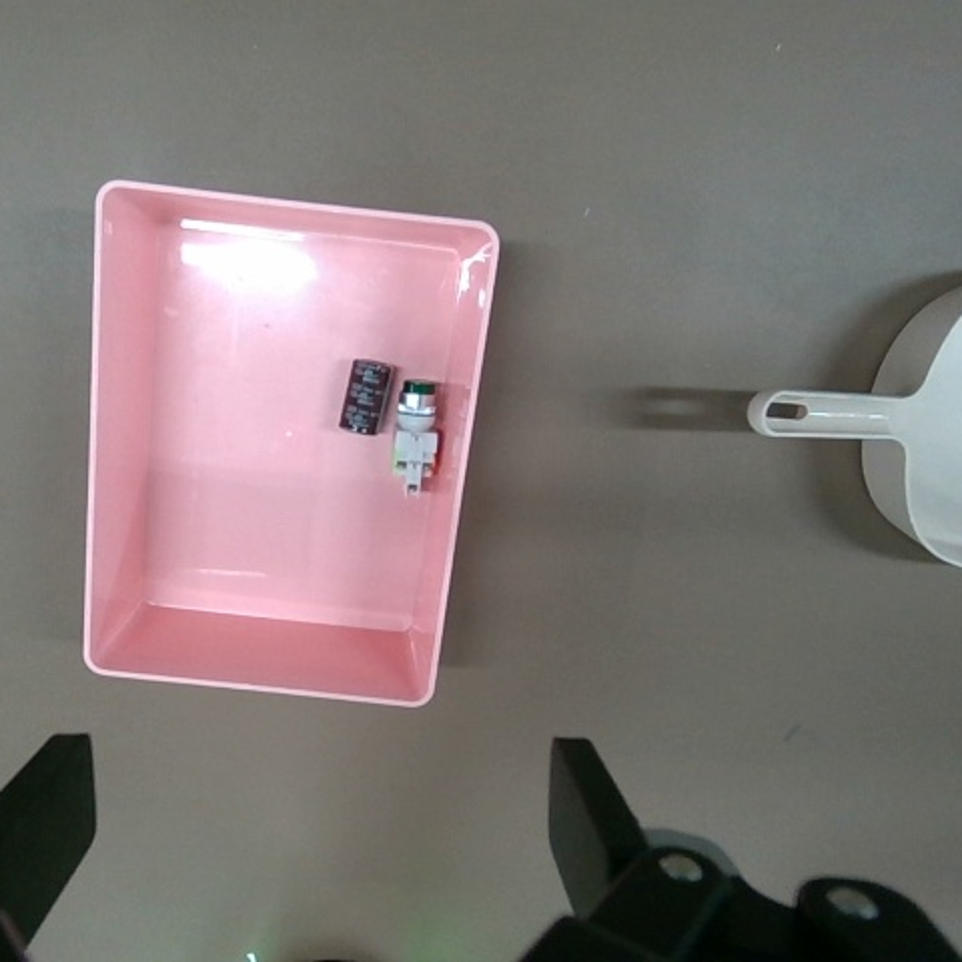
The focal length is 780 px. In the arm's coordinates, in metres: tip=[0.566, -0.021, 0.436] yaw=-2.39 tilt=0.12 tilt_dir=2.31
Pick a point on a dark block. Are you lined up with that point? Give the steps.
Dark block: pixel (365, 397)
Spot straight below the gripper: (358, 453)
Gap right in the image ~ 0.006 m
Gap up in the image ~ 0.045 m
Image right, in the arm's axes = (cos(yaw), sin(yaw)) = (cos(-2.39), sin(-2.39)) = (-0.731, -0.683)
Image up, in the arm's axes = (-sin(yaw), cos(yaw)) = (0.683, -0.731)
Move = gap right * image right + gap up * image up = 0.006 * (-0.731, -0.683) + 0.045 * (0.683, -0.731) = (0.026, -0.037) m
Target = tip + move = (0.566, -0.021) + (0.026, -0.037) = (0.592, -0.058) m
Length of the move = sqrt(0.026**2 + (-0.037)**2) = 0.045 m
Lined up (within 0.02 m)? 0.045 >= 0.02, so no
